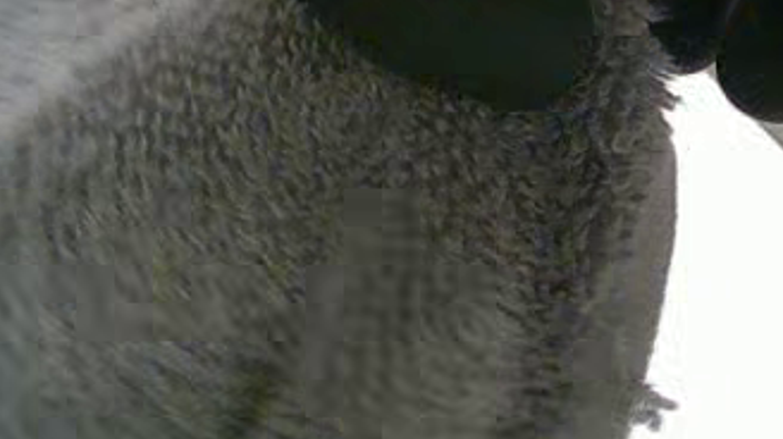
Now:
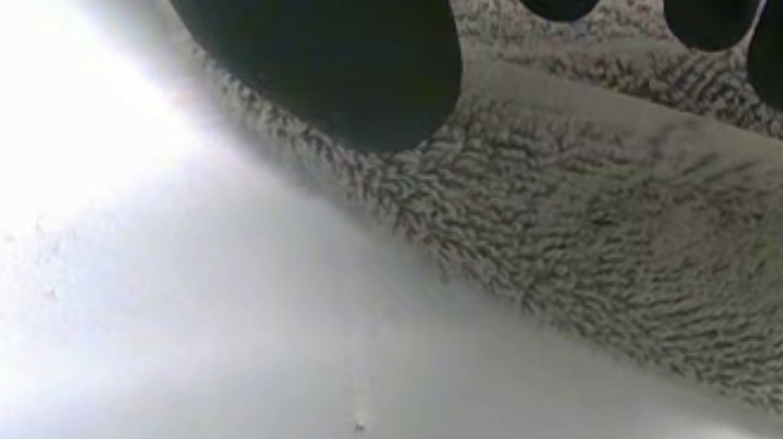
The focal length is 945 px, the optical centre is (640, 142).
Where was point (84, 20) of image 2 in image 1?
out of view
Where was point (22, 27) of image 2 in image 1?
out of view
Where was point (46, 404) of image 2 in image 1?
out of view
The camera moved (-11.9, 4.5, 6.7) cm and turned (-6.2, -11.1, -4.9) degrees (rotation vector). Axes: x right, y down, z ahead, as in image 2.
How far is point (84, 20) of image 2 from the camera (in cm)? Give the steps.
Same point in image 1: out of view, so can't triangulate
Depth ≈ 15.3 cm
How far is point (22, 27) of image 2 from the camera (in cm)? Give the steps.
Same point in image 1: out of view, so can't triangulate
Depth ≈ 14.8 cm
